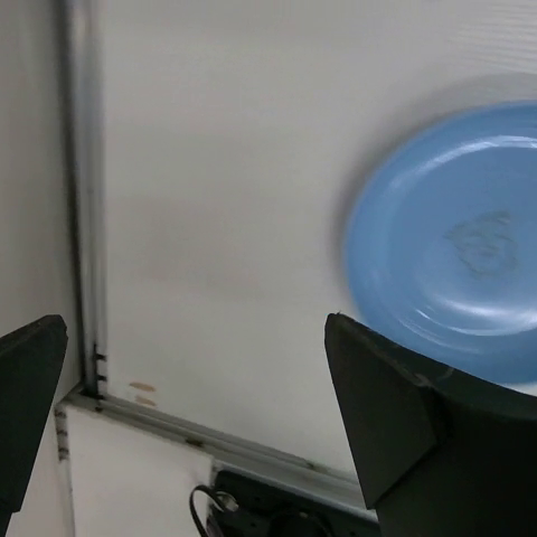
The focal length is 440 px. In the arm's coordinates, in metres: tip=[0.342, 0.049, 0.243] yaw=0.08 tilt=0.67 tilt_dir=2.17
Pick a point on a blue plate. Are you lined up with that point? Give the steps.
Blue plate: pixel (455, 237)
Where the gripper would land if it went straight down: (305, 209)
Error right in the image: about 0.109 m
Error up in the image: about -0.014 m
Image right, in the arm's axes = (cos(yaw), sin(yaw)) = (cos(0.08), sin(0.08)) = (0.997, 0.080)
Image up, in the arm's axes = (-sin(yaw), cos(yaw)) = (-0.080, 0.997)
Move = error right * image right + error up * image up = 0.109 * (0.997, 0.080) + (-0.014) * (-0.080, 0.997) = (0.110, -0.005) m
Target = tip + move = (0.342, 0.049) + (0.110, -0.005) = (0.452, 0.044) m
Distance to move = sqrt(0.110^2 + (-0.005)^2) = 0.110 m
Lined up (within 0.02 m)? 0.110 >= 0.02, so no
